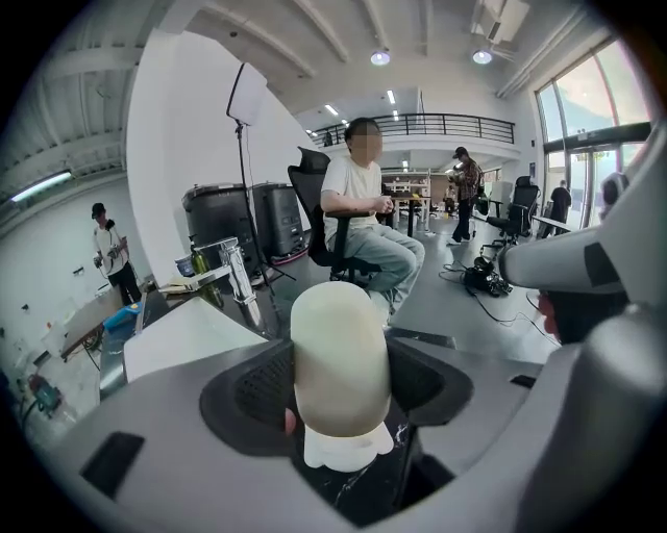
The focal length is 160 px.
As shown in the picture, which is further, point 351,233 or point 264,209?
point 264,209

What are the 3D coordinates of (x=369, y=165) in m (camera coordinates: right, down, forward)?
(0.199, -0.581, 0.833)

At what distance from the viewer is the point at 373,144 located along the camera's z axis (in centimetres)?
71.4

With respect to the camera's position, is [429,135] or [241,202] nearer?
[241,202]

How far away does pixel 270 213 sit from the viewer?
1742mm

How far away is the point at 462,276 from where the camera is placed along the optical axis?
53.85 inches

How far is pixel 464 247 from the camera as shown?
2137mm

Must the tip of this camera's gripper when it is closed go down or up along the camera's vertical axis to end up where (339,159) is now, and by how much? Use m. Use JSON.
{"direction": "up", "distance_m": 0.636}

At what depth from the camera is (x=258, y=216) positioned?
1768 millimetres

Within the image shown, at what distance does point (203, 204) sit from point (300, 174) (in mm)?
839

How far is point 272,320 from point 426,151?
619.7 cm

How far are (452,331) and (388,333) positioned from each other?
93.6 cm

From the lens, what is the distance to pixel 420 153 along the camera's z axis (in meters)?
4.307

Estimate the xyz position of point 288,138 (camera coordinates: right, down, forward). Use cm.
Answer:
(-91.3, -237.9, 248.4)

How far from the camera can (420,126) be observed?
3824 millimetres

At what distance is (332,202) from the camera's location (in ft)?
2.372

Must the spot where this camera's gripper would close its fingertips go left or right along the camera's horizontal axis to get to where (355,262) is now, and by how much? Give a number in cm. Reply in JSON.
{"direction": "right", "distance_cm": 10.6}

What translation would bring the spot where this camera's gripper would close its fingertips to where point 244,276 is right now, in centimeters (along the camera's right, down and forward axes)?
(-24.9, -1.7, 27.0)

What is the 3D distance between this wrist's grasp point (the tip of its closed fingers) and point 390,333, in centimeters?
20.0

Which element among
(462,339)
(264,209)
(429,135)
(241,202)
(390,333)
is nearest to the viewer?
(390,333)

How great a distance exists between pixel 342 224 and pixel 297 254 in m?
1.449

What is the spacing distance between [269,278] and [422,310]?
56.41 inches

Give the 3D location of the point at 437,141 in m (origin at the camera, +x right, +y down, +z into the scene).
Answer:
(3.204, -3.858, 3.701)

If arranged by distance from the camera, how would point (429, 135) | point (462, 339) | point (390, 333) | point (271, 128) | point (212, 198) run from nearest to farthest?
point (390, 333)
point (462, 339)
point (212, 198)
point (271, 128)
point (429, 135)

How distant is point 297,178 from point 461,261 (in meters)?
2.066

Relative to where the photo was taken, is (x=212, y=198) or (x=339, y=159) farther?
(x=212, y=198)

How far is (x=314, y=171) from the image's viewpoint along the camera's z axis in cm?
101.0
